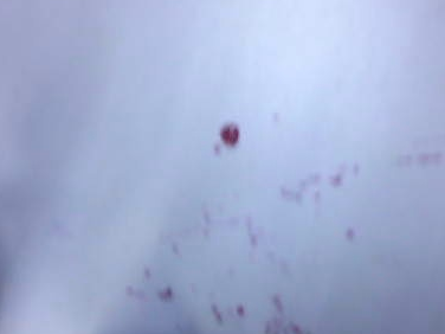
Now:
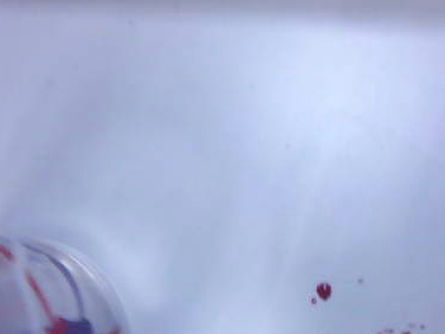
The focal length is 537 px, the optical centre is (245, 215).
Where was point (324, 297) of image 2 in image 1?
[232, 143]
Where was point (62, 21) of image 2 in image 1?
out of view
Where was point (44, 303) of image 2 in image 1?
out of view
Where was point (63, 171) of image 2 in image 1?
out of view
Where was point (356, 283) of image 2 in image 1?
[271, 120]
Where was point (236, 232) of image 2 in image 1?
[111, 69]
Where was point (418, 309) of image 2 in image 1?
[349, 147]
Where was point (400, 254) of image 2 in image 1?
[324, 76]
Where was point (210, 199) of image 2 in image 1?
[74, 28]
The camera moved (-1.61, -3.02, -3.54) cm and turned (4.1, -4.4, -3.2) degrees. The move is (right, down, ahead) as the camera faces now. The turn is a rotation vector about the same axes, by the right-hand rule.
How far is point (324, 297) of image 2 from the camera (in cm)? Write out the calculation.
In image 1: (232, 143)
Lens distortion: small
Without the rotation = (232, 143) rotated by (-4.1, 4.4, 3.2) degrees = (276, 182)
Shift in y = 182 − 297 = -115 px
Pixels from centre = 182 − 215 = -33 px
Depth = (focal length × move down − pixels from centre × move ahead) ÷ shift = (537 × (-3.02) − (-33) × (-3.54)) ÷ (-115) = (-1621.74 − 116.82) ÷ (-115) = -1738.56 ÷ (-115) = 15.1 cm
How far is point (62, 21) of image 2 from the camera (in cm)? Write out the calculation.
In image 1: out of view, so can't triangulate
Depth ≈ 17.7 cm
